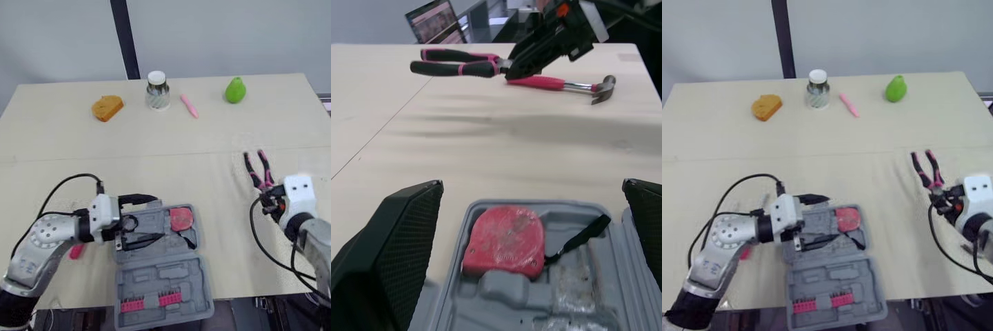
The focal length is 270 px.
Which of these is closer to the viewer: the pliers at (458, 67) or the pink-handled hammer at (568, 85)? Answer in a sentence.
That would be the pliers.
Assess if the surface at (568, 106) is at a larger distance from the camera than the surface at (562, 257). (Y/N)
Y
the surface at (408, 138) further from lens than the surface at (497, 311)
(Y/N)
Y
distance from camera to the surface at (636, 276)? Tell me briefly.
6.9 inches or so.
checking depth order, the surface at (634, 118) or the surface at (581, 317) nearer the camera? Tell me briefly.
Looks like the surface at (581, 317).
For the log: distance between the pliers at (458, 67) and the surface at (497, 311)? Tell me briefly.
Close to 10.0 inches.
The surface at (568, 106) from the surface at (636, 276), distance? Tell me briefly.
Just about 10.7 inches.
